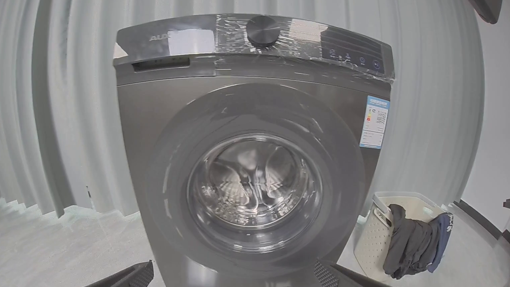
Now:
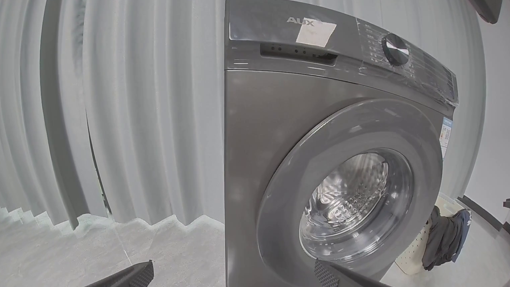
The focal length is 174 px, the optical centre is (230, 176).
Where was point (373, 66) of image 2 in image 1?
[231, 55]
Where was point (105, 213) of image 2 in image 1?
[89, 204]
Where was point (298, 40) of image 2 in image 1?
[156, 54]
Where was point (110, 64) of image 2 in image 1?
[90, 74]
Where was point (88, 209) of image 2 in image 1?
[74, 201]
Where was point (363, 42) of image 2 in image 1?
[220, 36]
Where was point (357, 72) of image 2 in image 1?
[214, 65]
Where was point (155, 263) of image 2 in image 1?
[121, 247]
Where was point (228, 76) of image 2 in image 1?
[116, 91]
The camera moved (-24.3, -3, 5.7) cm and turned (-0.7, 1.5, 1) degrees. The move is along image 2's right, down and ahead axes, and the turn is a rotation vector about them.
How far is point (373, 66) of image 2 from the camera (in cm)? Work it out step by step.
Same point in image 1: (231, 55)
Lens distortion: too large to triangulate
Depth by eye ~ 20.4 cm
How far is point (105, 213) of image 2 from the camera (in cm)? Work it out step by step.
Same point in image 1: (89, 204)
Lens distortion: too large to triangulate
Depth by eye ~ 95.7 cm
